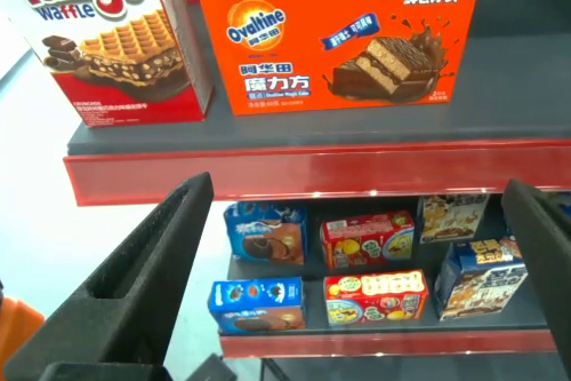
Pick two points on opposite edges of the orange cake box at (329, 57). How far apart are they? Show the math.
True size ~ 15.8 cm
Edges: (217, 57), (460, 57)
Apparent size = 460 - 217 = 243 px
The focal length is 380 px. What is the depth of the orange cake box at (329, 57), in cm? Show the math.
Distance = focal length * true size / apparent size = 380 * 15.8 / 243 = 24.7 cm
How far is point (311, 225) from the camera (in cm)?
61.2
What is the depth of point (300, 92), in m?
0.260
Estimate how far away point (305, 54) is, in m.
0.238
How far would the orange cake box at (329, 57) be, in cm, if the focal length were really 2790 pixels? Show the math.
Distance = focal length * true size / apparent size = 2790 * 15.8 / 243 = 181.4 cm
